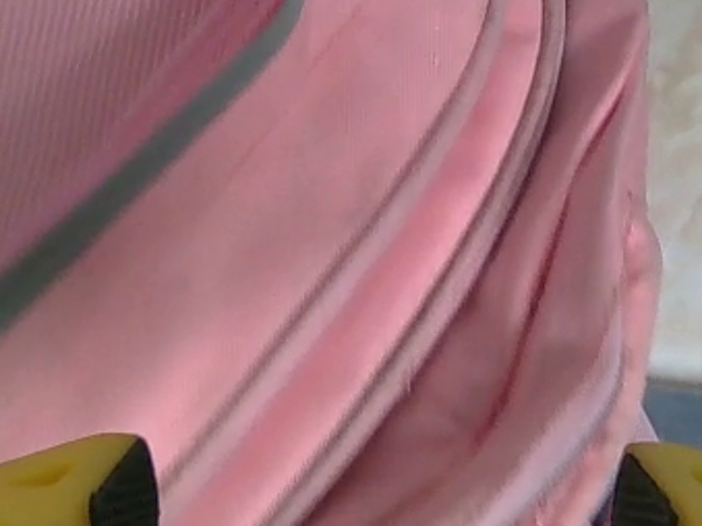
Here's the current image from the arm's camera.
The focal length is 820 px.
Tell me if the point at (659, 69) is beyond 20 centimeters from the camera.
Yes.
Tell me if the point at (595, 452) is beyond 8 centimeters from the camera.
Yes.
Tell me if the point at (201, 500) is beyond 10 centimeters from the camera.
Yes.
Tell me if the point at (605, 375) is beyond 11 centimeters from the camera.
Yes.
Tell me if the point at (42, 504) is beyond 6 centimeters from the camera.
Yes.
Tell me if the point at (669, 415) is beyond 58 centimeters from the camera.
No.
